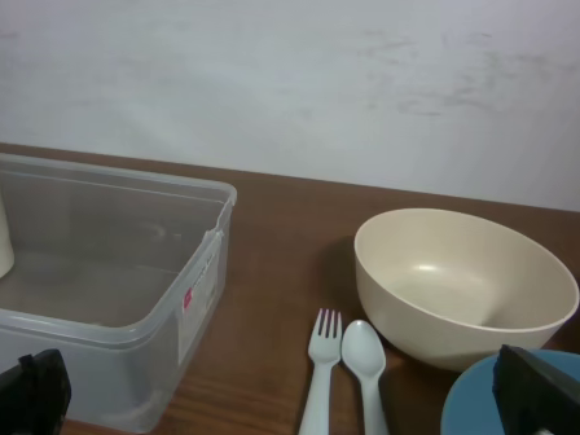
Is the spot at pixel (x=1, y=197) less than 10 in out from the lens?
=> No
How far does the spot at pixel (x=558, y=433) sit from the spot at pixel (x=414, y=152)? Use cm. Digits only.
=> 54.7
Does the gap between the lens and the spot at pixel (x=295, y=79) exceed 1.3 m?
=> No
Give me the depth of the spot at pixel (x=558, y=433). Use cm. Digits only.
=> 7.6
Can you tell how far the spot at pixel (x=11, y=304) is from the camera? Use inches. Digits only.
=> 13.7
